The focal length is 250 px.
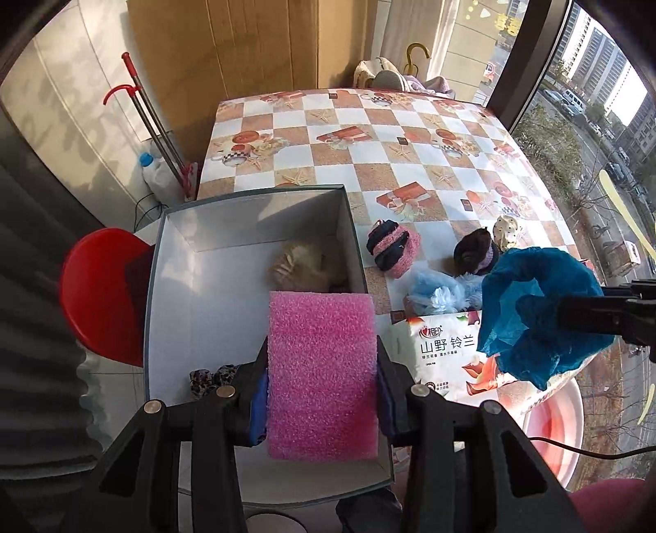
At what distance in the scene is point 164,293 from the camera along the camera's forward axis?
227 millimetres

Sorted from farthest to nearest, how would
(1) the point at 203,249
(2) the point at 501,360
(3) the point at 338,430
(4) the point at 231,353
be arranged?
1. (1) the point at 203,249
2. (4) the point at 231,353
3. (2) the point at 501,360
4. (3) the point at 338,430

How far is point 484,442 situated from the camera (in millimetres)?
51

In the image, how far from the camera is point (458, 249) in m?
0.315

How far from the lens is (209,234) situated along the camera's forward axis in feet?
0.964

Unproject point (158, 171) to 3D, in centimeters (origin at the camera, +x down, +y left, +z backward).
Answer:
(-45.9, 69.8, -83.9)

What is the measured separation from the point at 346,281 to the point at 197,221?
0.621 ft

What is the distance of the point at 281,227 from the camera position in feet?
1.005

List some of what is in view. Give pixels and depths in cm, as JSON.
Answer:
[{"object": "grey open box", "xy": [172, 287], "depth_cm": 24.8}, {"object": "pink foam block", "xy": [322, 369], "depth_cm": 9.0}]

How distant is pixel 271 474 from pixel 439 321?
0.769ft

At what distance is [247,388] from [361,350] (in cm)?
4.5

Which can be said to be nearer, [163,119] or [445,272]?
[445,272]

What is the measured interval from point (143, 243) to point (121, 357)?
29.9cm

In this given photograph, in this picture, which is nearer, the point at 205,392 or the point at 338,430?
the point at 338,430

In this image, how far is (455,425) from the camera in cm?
6.3

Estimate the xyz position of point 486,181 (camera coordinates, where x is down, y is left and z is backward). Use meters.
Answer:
(-0.196, -0.331, -0.400)

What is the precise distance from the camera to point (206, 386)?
0.706 feet

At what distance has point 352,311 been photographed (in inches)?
3.89
